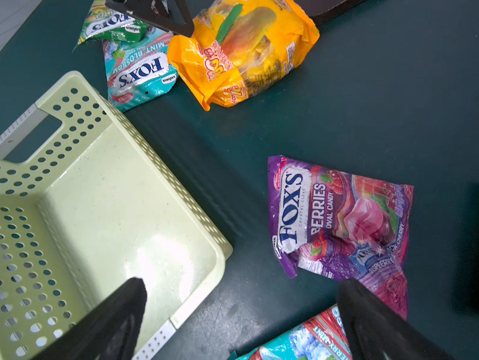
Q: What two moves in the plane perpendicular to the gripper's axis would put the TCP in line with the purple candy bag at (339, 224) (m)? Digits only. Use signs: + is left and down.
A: -0.097, 0.039
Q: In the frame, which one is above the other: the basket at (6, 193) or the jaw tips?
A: The basket at (6, 193).
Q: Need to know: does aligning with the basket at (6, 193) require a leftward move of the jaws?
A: Yes.
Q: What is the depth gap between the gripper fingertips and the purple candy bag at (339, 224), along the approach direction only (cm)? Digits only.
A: 9.4
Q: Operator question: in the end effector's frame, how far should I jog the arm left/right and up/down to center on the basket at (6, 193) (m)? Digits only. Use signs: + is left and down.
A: 0.332, 0.061
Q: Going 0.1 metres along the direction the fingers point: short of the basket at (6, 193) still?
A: Yes.
